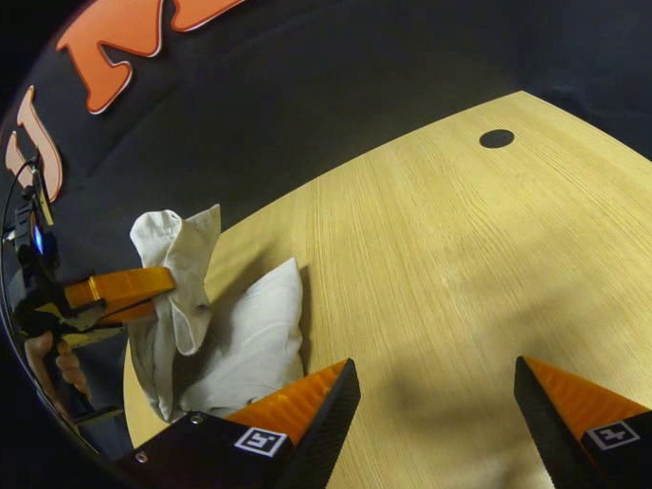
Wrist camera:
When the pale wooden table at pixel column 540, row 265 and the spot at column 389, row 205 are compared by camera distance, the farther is the spot at column 389, row 205.
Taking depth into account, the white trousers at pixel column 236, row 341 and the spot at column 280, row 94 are 41 centimetres apart.
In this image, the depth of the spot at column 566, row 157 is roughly 28 centimetres.
